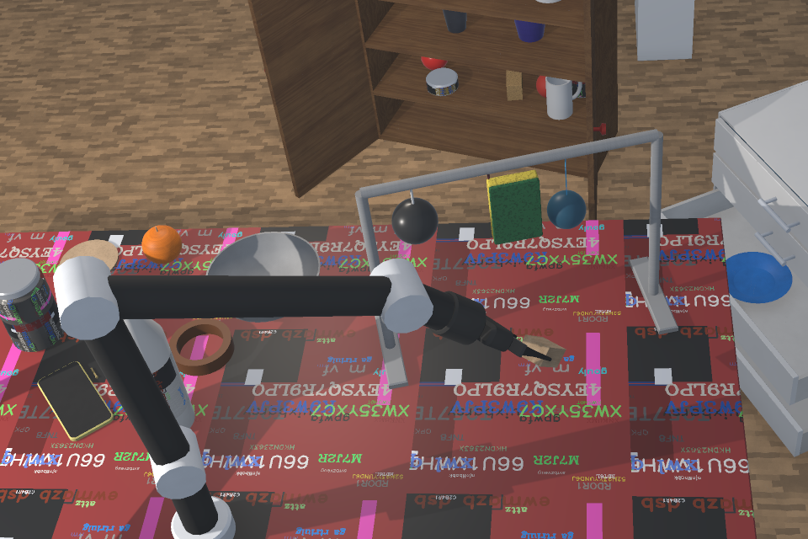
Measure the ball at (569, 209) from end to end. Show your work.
Real span ≈ 5.5 cm
Endpoints: (547, 209), (586, 209)
Span in pixels = 586 − 547 = 39 px
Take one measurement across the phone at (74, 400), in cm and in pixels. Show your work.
Real span ≈ 7.2 cm
Endpoints: (54, 413), (95, 388)
Span in pixels = √((95 − 54)² + (413 − 388)²) = 48 px
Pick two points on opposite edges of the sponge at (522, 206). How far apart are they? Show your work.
Real span ≈ 7.4 cm
Endpoints: (489, 210), (541, 204)
Span in pixels = √((541 − 489)² + (210 − 204)²) = 52 px
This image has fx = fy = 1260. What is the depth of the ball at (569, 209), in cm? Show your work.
Distance = focal length × real span / span in pixels = 1260 × 5.5 / 39 = 177.7 cm
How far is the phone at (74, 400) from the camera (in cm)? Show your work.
Distance = focal length × real span / span in pixels = 1260 × 7.2 / 48 = 189.0 cm
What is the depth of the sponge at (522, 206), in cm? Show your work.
Distance = focal length × real span / span in pixels = 1260 × 7.4 / 52 = 179.3 cm
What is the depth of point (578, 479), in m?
1.77
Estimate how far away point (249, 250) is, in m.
2.12
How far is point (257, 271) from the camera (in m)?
2.13
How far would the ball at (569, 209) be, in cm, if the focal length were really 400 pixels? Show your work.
Distance = focal length × real span / span in pixels = 400 × 5.5 / 39 = 56.4 cm
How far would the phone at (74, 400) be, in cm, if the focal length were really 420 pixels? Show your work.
Distance = focal length × real span / span in pixels = 420 × 7.2 / 48 = 63.0 cm
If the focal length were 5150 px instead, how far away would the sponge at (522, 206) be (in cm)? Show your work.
Distance = focal length × real span / span in pixels = 5150 × 7.4 / 52 = 732.9 cm
